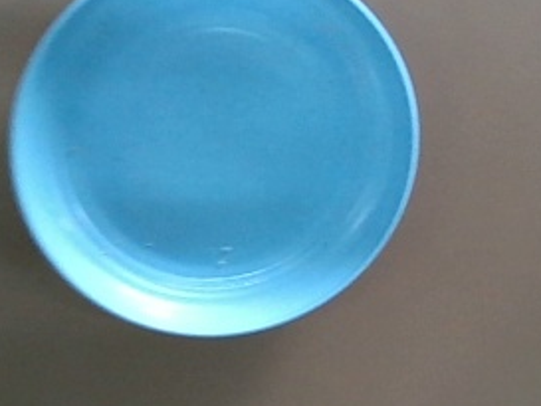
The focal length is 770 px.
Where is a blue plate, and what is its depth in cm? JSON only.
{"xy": [216, 135], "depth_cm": 39.1}
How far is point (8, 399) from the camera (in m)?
0.422
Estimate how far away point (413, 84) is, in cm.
40.5
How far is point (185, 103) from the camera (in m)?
0.384
